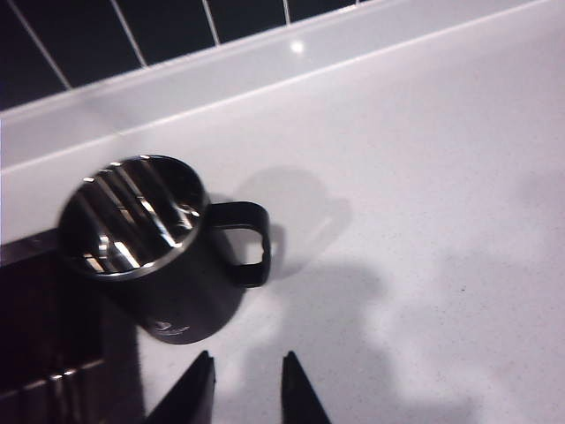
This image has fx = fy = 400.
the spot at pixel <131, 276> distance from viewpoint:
0.206m
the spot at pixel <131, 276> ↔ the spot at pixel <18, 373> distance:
0.381m
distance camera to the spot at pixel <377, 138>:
0.386m
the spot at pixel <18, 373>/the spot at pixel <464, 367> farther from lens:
the spot at pixel <18, 373>
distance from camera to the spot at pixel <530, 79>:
0.405m
